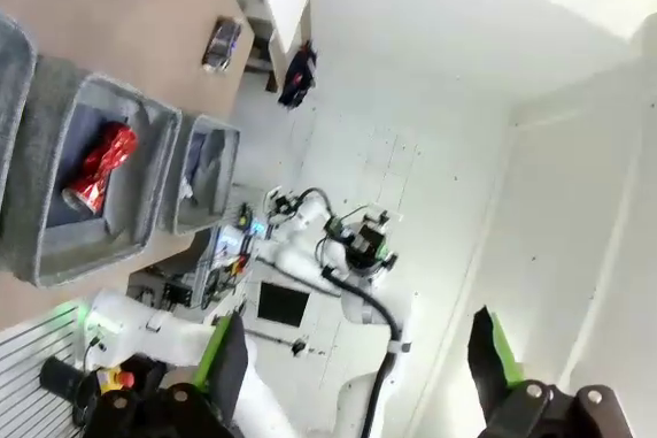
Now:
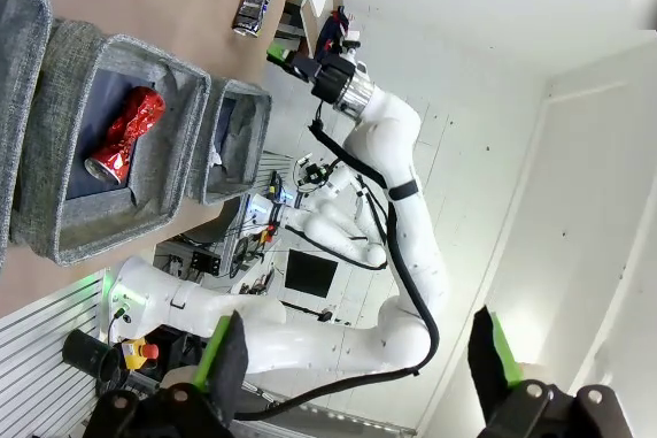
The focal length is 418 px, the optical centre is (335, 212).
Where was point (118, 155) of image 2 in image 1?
[94, 186]
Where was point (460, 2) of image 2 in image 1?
[427, 34]
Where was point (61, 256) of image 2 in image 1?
[41, 281]
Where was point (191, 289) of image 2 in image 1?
[164, 317]
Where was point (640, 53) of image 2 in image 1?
[607, 79]
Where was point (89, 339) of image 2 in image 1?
[65, 366]
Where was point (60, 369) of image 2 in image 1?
[37, 395]
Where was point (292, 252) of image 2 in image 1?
[263, 283]
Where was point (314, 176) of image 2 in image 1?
[283, 208]
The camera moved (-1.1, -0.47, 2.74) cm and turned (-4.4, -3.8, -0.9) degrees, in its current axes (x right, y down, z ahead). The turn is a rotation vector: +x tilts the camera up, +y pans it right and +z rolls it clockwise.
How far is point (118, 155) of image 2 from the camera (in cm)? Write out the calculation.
Match in image 1: (94, 186)
Lens distortion: too large to triangulate
Depth by eye ≈ 43.4 cm
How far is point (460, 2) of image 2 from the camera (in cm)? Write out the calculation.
Match in image 1: (427, 34)
Lens distortion: too large to triangulate
Depth by eye ≈ 274.2 cm
